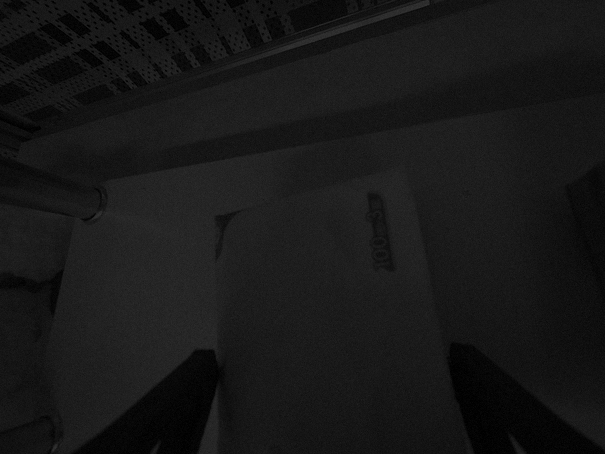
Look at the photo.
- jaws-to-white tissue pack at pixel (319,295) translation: left by 0.2 in / up by 1.1 in / forward by 0.2 in
